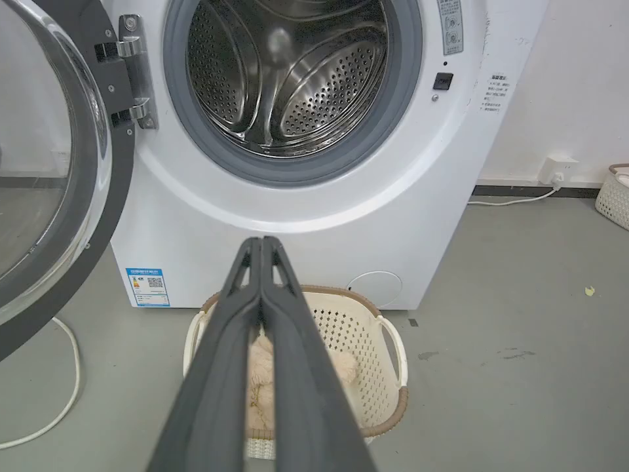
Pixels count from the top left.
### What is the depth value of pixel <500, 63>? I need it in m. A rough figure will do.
around 0.42 m

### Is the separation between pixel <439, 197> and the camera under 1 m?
yes

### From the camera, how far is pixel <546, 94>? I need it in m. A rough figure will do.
around 1.02 m

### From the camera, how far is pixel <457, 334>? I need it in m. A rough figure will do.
around 0.72 m

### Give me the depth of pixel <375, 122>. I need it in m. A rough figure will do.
around 0.48 m

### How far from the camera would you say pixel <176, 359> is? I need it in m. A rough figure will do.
around 0.58 m

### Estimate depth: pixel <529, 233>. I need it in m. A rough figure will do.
around 1.06 m

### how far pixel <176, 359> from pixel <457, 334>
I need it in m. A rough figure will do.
around 0.58 m

